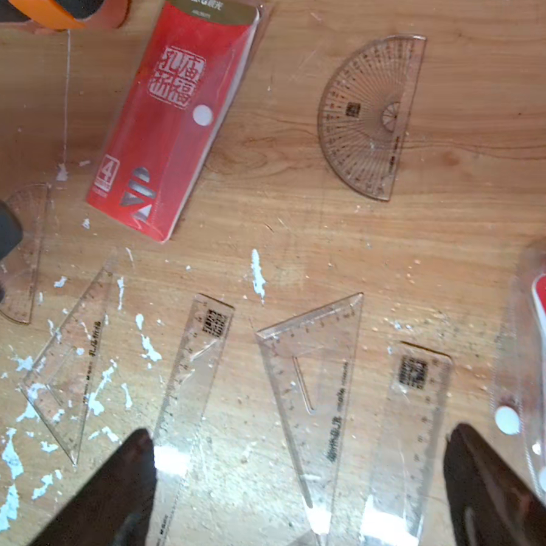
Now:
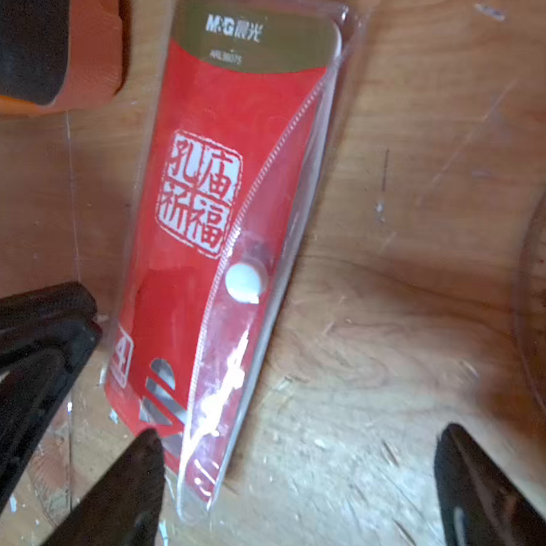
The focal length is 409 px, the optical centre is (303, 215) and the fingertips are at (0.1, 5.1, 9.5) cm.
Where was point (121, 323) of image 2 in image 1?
[109, 154]
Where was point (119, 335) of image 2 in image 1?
[106, 161]
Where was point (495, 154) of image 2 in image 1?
[314, 68]
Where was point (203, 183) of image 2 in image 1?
[181, 72]
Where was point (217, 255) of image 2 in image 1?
[185, 107]
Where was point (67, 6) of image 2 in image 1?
out of view
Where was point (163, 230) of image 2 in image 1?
[152, 97]
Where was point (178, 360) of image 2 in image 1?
[153, 164]
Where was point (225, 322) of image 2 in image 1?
[187, 137]
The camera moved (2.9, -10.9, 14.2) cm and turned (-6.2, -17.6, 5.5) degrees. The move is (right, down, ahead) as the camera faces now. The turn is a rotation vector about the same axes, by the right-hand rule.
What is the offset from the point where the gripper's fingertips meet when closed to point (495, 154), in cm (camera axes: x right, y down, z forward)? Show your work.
Same point in image 1: (314, 68)
Lens distortion: small, but non-square pixels can throw off triangulation
Estimated depth ≈ 10.2 cm
Right of the camera = (x - centre x) · depth / focal length = (495 - 303) · 10.2 / 409 = 4.8 cm
Down from the camera = (y - centre y) · depth / focal length = (154 - 215) · 10.2 / 409 = -1.5 cm
Offset = (right, down, depth) - fingertips = (4.8, -1.5, 10.2) - (0.1, 5.1, 9.5) = (4.7, -6.6, 0.7) cm
If I closed now, would that point be between the fingertips? no
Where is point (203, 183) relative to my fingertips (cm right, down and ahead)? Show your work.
Same point in image 1: (181, 72)
Lens distortion: small, but non-square pixels can throw off triangulation
Estimated depth ≈ 14.2 cm
Right of the camera = (x - centre x) · depth / focal length = (203 - 303) · 14.2 / 409 = -3.5 cm
Down from the camera = (y - centre y) · depth / focal length = (183 - 215) · 14.2 / 409 = -1.1 cm
Offset = (right, down, depth) - fingertips = (-3.5, -1.1, 14.2) - (0.1, 5.1, 9.5) = (-3.6, -6.2, 4.7) cm
If I closed now, would that point be between the fingertips? no
